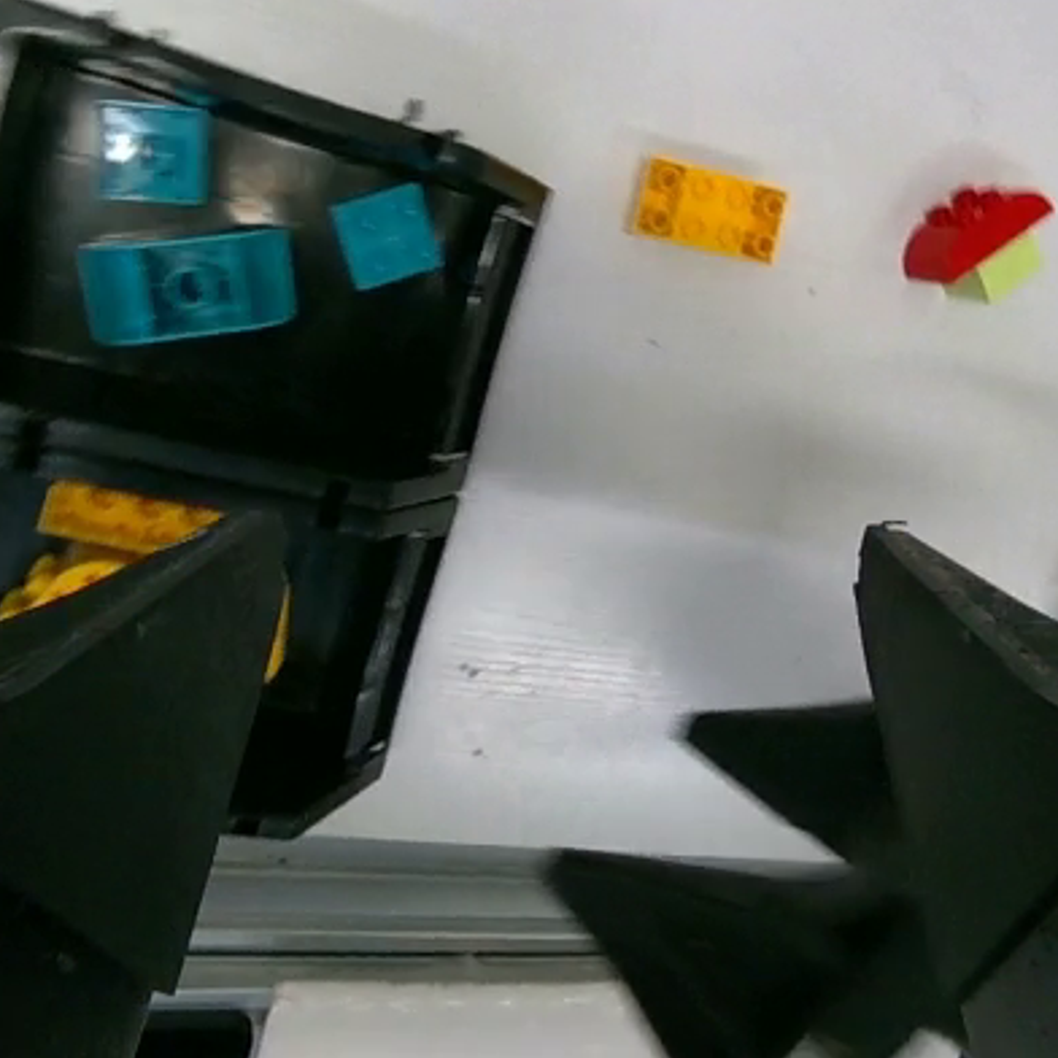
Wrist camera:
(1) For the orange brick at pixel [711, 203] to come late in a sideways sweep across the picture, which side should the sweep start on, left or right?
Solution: left
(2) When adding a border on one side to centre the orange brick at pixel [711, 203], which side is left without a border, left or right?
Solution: left
